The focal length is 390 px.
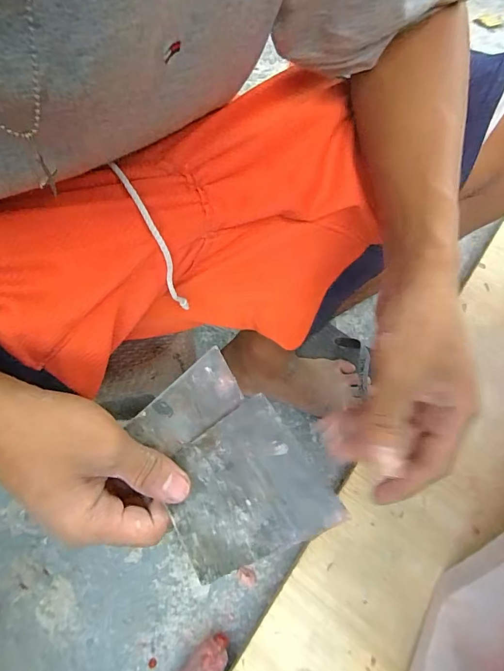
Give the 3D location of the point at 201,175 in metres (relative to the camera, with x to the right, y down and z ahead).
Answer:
(-0.040, -0.129, 0.313)

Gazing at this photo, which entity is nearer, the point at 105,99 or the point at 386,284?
the point at 105,99

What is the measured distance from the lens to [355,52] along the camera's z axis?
0.277 meters

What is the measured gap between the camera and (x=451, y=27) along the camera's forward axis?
0.910 feet

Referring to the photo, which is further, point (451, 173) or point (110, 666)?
point (110, 666)

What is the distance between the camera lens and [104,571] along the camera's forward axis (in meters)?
0.486

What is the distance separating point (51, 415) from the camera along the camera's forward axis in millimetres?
219

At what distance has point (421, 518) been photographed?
497mm

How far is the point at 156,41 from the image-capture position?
19.7 cm

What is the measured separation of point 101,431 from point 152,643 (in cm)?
38.5

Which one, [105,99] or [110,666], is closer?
[105,99]

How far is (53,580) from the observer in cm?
48.2

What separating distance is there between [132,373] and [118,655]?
333mm

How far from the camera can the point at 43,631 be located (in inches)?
18.22

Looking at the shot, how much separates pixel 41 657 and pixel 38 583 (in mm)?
76

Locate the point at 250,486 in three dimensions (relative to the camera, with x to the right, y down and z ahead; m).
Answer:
(-0.001, 0.100, 0.257)

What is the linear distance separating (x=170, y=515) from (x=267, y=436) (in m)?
0.083

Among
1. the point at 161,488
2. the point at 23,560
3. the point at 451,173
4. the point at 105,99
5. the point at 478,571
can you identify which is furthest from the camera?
the point at 23,560

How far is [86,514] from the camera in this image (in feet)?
0.714

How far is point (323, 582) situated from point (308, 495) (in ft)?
0.910

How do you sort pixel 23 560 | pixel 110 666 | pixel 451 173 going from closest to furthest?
1. pixel 451 173
2. pixel 110 666
3. pixel 23 560

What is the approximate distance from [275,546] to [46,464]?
0.139 meters

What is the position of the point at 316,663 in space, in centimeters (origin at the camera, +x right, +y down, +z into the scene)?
(7.0, 35.8, 42.4)
